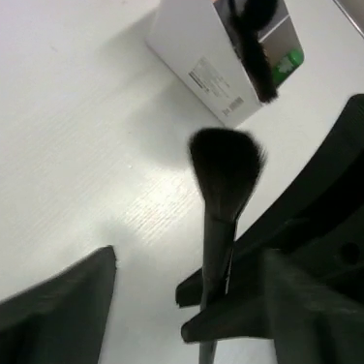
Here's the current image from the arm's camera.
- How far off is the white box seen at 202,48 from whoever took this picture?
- around 0.370 metres
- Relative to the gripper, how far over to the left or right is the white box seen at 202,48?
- right by 0.006 metres
